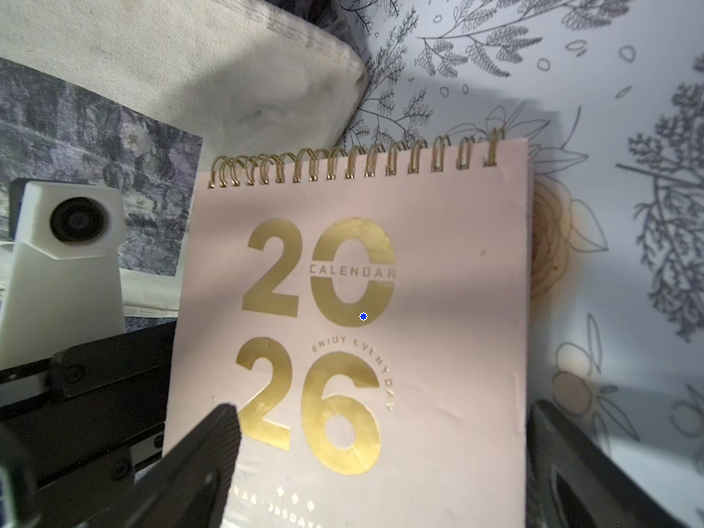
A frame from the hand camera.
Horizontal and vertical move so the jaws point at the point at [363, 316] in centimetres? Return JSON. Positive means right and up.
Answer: {"right_cm": -0.6, "up_cm": 1.7}
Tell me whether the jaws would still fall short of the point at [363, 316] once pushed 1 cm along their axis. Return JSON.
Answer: {"answer": true}
